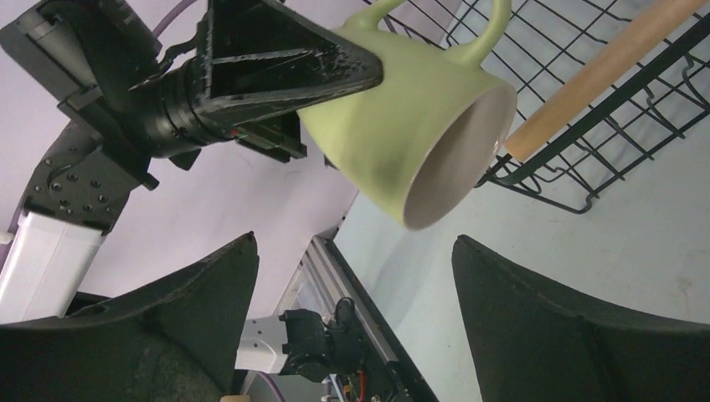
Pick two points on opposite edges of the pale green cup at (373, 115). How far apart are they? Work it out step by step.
Actual size ≈ 11.0 cm
Edges: (299, 115), (513, 115)
Size in pixels = 513 - 299 = 214 px
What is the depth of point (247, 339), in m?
0.47
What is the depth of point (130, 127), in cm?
24.6
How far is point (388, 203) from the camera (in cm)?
16.1
